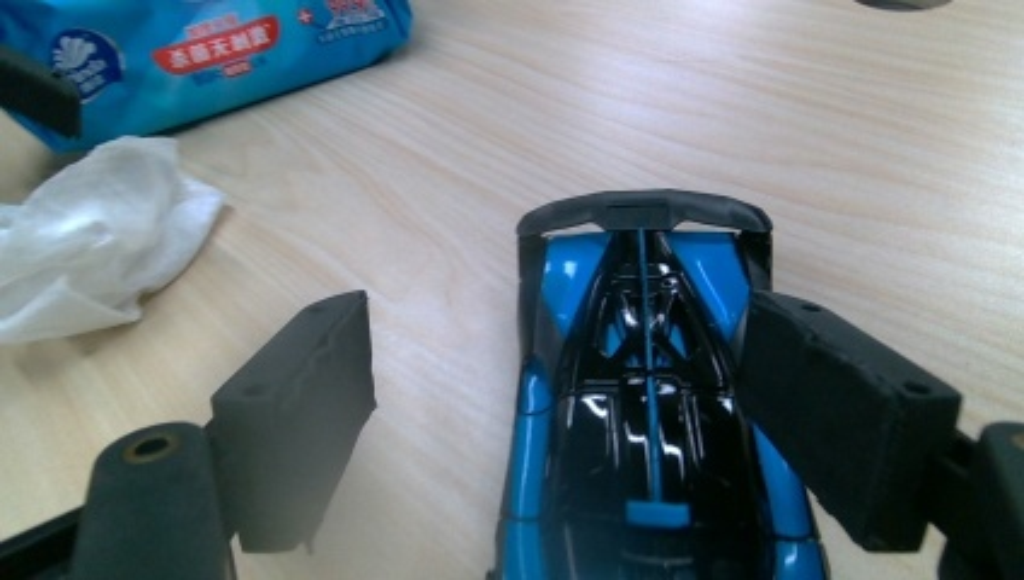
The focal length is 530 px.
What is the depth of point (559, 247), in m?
0.127
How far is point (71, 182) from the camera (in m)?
0.172
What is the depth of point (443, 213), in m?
0.203
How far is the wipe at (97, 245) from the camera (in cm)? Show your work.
Real size ~ 5.2 cm
Edge pixels: (56, 176), (139, 315)
Size in the image = sqrt((139 - 56)**2 + (315 - 176)**2) = 162 px
Distance from the camera = focal length * real size / size in the image = 530 * 5.2 / 162 = 17.0 cm
